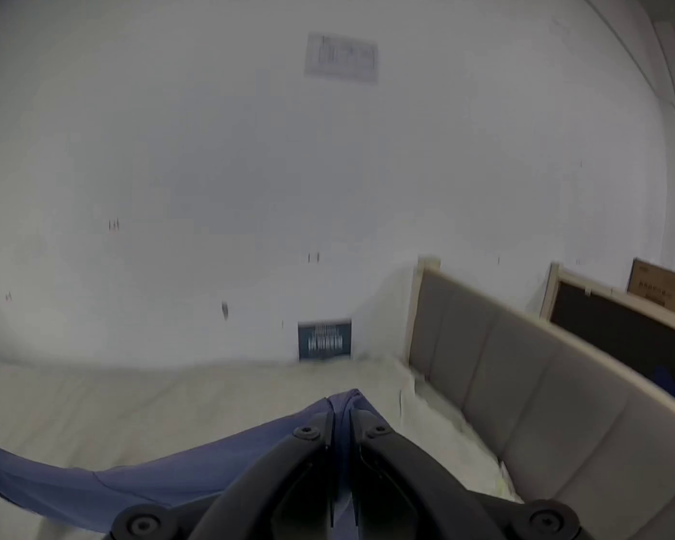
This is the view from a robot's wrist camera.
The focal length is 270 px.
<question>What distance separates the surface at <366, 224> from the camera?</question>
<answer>roughly 809 millimeters</answer>
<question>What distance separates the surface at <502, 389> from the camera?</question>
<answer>roughly 410 millimeters</answer>
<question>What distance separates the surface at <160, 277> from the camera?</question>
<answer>roughly 691 millimeters</answer>
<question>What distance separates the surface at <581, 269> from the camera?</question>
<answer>roughly 1172 millimeters</answer>
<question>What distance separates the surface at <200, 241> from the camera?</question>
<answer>roughly 703 millimeters</answer>
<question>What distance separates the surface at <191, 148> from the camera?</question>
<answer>roughly 637 millimeters</answer>
